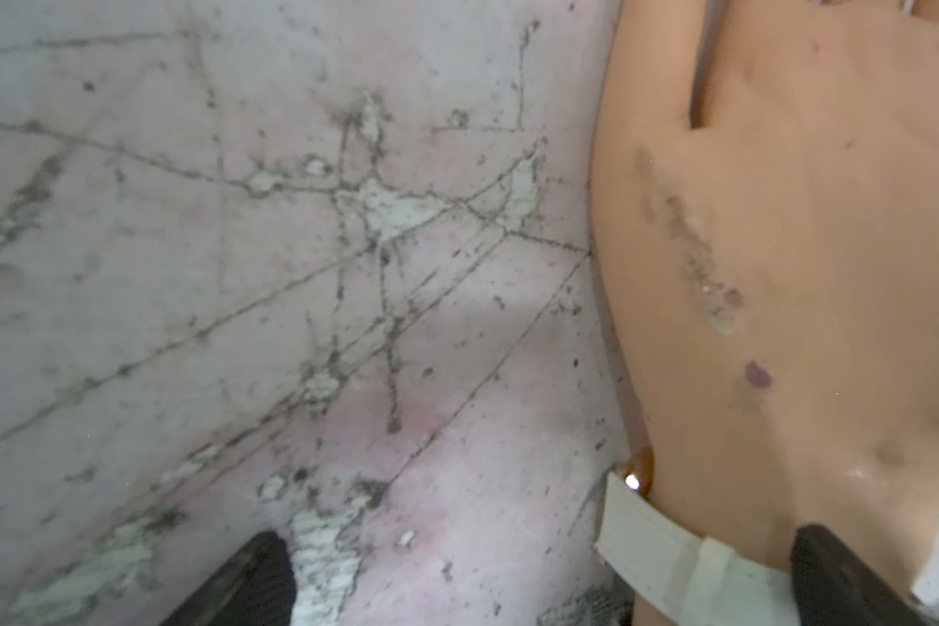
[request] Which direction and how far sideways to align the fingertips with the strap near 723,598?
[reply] 34 millimetres to the right.
